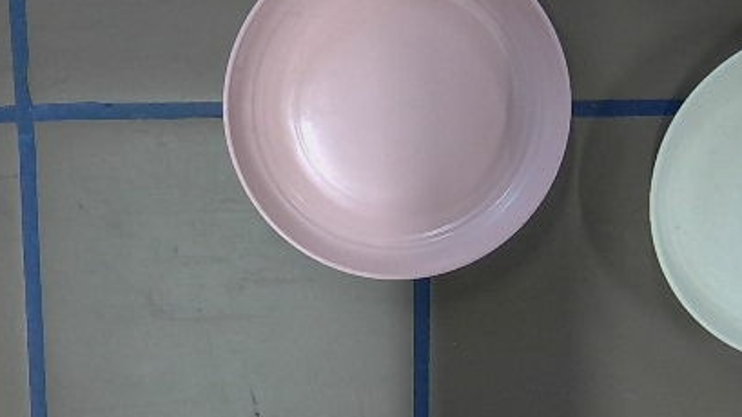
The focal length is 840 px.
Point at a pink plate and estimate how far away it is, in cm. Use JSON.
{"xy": [398, 84], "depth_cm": 50.9}
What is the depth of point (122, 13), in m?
0.506
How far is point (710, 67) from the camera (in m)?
0.505
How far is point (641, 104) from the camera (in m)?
0.508
